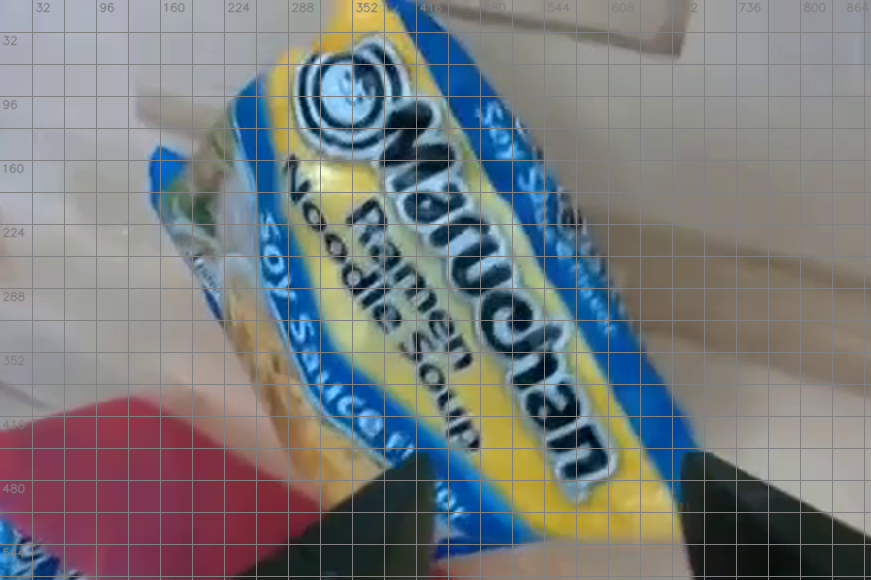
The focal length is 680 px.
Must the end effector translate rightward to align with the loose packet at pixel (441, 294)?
No
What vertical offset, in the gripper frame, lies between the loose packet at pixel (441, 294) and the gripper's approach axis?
2.4 cm up
